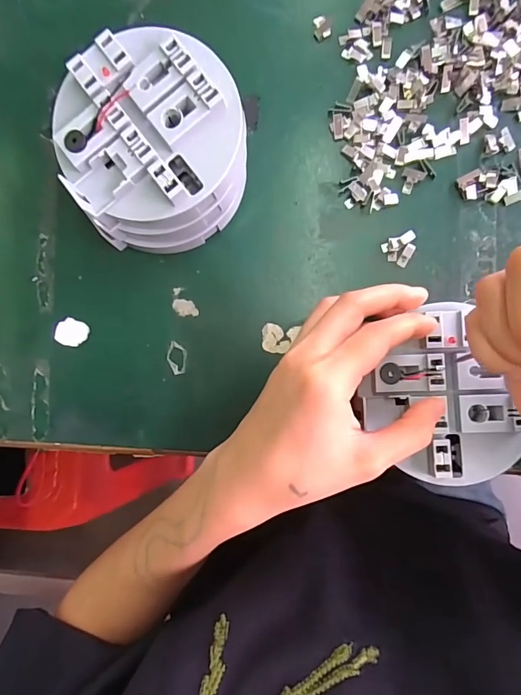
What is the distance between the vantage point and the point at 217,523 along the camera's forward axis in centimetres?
22.3

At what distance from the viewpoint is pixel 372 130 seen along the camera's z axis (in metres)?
0.264

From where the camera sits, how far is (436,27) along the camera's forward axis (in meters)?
0.269

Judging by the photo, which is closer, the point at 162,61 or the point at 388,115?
the point at 162,61

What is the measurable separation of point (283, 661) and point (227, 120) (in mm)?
270

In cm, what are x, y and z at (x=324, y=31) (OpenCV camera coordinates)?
(4.2, -20.7, 27.3)

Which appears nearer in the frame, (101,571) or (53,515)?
(101,571)

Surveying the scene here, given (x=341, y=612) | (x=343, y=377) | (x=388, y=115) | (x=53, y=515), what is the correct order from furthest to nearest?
(x=53, y=515) → (x=388, y=115) → (x=341, y=612) → (x=343, y=377)

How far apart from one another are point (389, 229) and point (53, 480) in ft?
1.721

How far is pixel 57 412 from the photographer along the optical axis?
267 mm

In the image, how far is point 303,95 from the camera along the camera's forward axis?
272 mm

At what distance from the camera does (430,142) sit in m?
0.263

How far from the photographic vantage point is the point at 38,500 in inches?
21.55

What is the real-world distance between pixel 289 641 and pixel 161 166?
9.70 inches

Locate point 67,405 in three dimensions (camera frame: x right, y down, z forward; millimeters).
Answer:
(-123, 37, 266)

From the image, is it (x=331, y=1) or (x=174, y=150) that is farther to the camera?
(x=331, y=1)

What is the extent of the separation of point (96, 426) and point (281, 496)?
129 millimetres

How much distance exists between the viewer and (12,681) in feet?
0.749

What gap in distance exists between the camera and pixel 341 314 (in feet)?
0.716

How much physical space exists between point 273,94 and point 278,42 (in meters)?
0.036

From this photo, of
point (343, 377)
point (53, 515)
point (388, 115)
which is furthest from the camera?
point (53, 515)

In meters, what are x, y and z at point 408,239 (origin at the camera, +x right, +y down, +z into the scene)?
(0.092, -0.067, 0.258)

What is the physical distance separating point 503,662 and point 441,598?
0.040 meters
